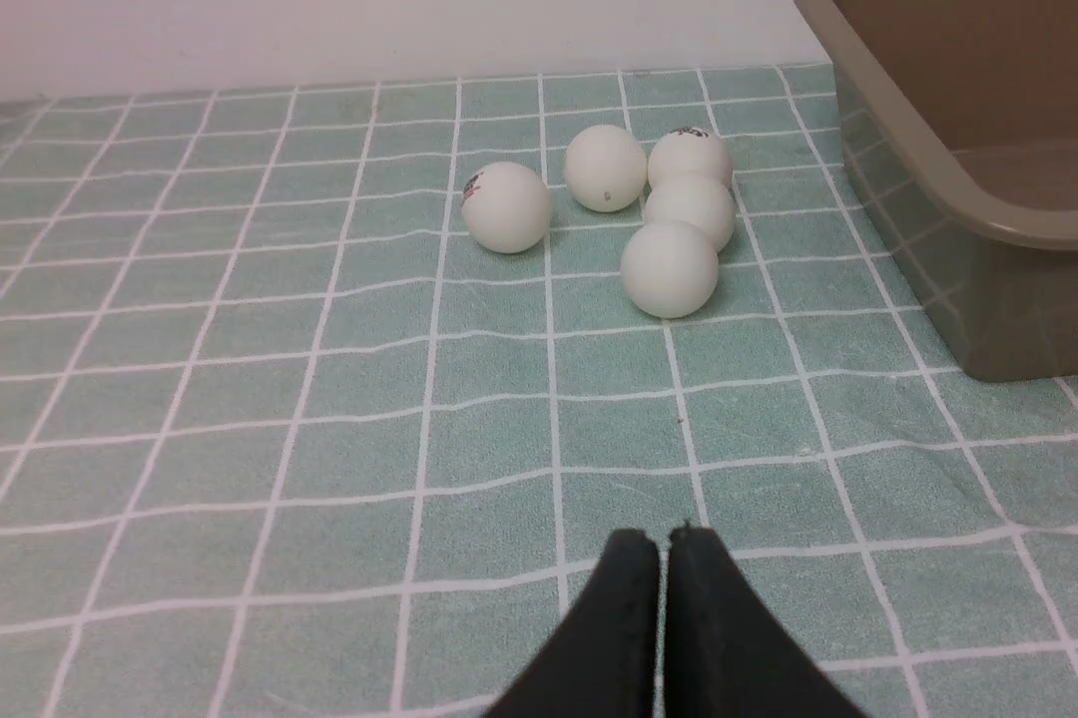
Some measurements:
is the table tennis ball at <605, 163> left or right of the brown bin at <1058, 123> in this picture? Left.
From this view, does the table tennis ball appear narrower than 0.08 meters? Yes.
